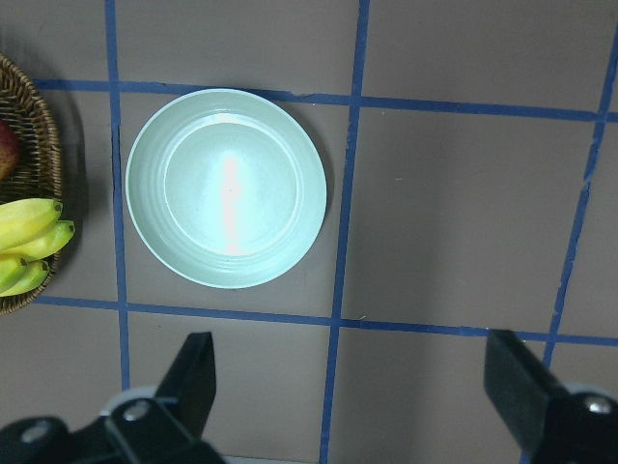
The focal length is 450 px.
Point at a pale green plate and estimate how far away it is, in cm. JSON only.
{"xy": [226, 184], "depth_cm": 45.8}
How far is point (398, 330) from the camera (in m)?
0.500
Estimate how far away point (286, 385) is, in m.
0.523
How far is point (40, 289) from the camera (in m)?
0.462
